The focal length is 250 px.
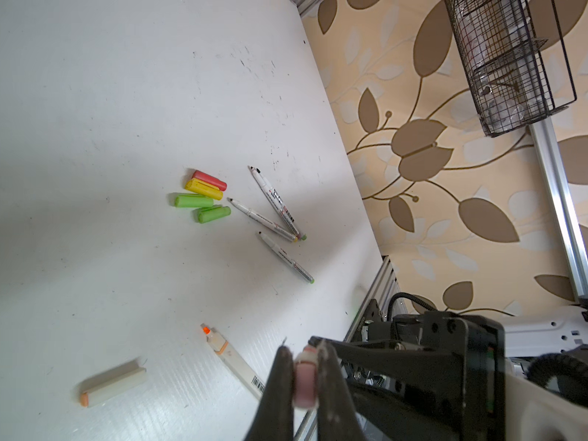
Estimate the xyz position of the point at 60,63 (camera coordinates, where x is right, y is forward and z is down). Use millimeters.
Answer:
(-196, 218, -124)

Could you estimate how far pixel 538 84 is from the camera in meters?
0.459

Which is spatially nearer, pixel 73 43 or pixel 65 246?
pixel 65 246

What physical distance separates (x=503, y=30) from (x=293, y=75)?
422mm

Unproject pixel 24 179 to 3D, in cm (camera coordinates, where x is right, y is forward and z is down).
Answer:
(-19.1, 18.4, -2.7)

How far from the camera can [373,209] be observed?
74.9 centimetres

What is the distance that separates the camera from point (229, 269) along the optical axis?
29.7 centimetres

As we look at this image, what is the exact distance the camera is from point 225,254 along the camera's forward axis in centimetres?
29.8

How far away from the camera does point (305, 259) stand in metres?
0.417

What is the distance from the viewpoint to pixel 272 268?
13.82 inches

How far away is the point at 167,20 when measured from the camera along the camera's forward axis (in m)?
0.315

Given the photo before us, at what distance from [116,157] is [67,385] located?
16.9 centimetres

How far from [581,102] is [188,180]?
2.428 feet

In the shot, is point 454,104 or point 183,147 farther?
point 454,104

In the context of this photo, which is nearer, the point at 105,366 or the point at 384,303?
the point at 105,366

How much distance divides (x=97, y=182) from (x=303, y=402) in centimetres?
23.4

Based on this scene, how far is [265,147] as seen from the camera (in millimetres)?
405
